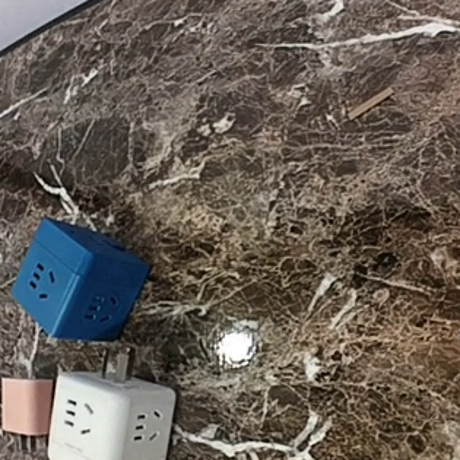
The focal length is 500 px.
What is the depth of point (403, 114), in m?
0.252
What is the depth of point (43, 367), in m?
0.380
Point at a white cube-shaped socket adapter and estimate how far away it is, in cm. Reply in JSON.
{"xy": [111, 427], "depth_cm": 25.9}
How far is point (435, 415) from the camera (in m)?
0.219
